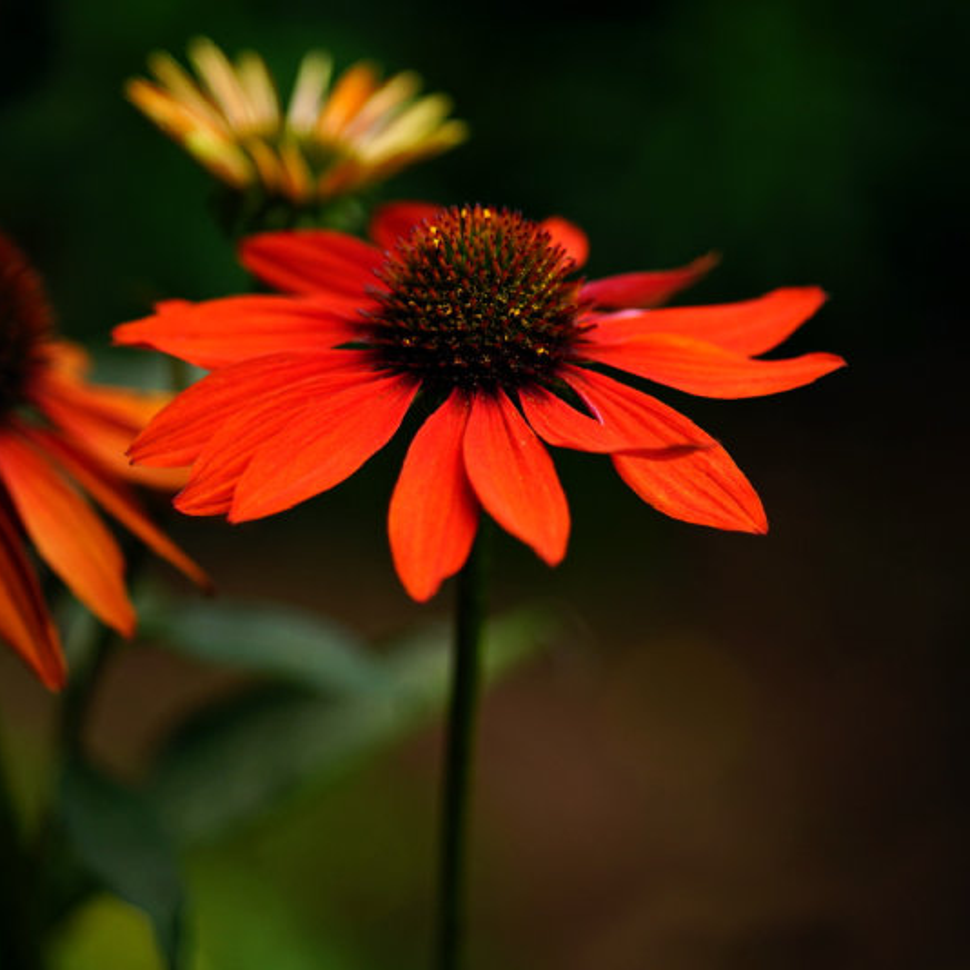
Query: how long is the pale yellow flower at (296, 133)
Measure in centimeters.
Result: 4.4 cm
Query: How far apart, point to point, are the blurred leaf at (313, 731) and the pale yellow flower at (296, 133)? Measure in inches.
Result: 3.4 in
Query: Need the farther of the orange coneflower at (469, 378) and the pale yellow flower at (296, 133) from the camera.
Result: the pale yellow flower
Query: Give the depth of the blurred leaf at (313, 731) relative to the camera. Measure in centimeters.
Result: 29.1 cm
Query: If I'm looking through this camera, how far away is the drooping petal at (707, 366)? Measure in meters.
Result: 0.219 m
